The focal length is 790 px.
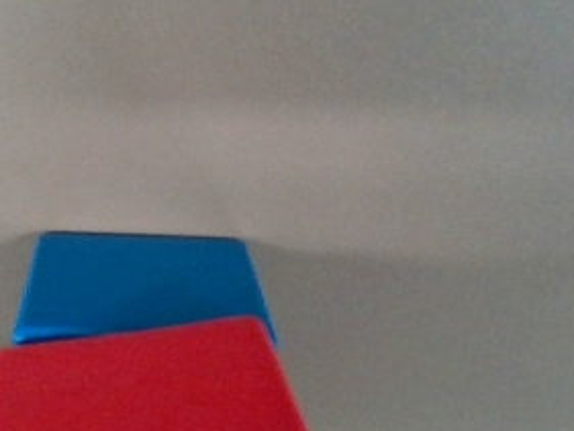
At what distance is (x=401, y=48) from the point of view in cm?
18.3

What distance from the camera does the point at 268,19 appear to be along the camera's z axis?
176 mm

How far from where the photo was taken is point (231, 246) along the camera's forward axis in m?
0.191

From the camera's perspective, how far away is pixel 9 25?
16.6 cm

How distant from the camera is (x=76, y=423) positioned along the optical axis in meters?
0.121

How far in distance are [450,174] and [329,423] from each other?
7.6 cm

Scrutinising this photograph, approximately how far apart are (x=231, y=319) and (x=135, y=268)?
35mm

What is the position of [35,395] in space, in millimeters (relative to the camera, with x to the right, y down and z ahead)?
(-43, 30, 130)

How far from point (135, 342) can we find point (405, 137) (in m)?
0.084

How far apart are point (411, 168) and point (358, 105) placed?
0.070 feet

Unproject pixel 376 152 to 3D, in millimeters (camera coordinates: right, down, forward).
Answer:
(21, -15, 192)

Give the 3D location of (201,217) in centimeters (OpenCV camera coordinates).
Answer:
(-2.1, 0.1, 19.0)

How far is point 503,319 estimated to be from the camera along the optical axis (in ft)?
0.708

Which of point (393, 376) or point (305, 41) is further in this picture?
point (393, 376)

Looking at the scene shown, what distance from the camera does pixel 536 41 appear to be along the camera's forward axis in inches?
7.43

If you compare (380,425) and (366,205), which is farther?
(380,425)

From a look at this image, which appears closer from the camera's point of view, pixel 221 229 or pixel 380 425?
pixel 221 229

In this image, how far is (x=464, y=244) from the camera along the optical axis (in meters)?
0.205

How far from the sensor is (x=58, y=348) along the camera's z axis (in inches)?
5.65

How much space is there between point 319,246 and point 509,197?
0.049 m

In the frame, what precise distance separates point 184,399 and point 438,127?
0.097 metres
